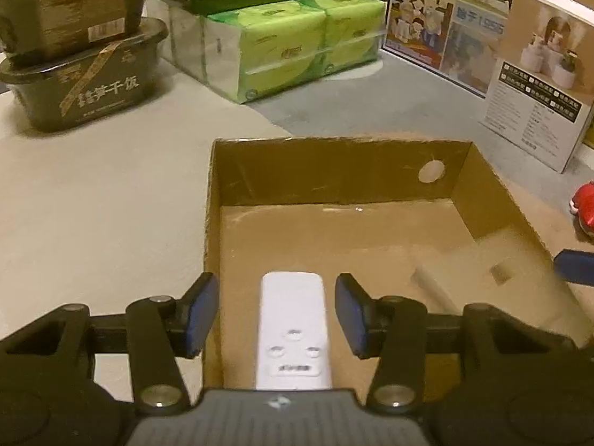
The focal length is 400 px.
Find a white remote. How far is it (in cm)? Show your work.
Position in the image: (293, 312)
Endpoints: (258, 331), (327, 331)
Apparent span = 327 − 258 = 69 px
Actual span ≈ 3.8 cm
Distance = focal length × actual span / apparent span = 400 × 3.8 / 69 = 22.0 cm
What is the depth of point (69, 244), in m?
0.280
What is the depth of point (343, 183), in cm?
31.3
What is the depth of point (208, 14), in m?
0.424
